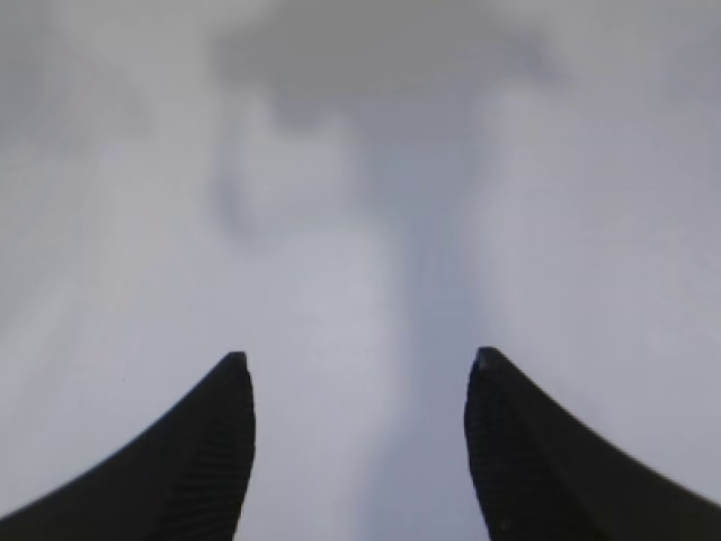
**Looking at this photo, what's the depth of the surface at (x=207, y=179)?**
29.6 cm.

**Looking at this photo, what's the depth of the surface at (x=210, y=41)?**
28.4 cm.

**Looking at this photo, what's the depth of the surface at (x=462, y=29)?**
28.3 cm.

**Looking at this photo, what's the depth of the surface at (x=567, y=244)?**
30.1 cm.

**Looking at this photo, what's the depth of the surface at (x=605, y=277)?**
30.5 cm.

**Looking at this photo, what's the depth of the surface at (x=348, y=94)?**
28.8 cm.

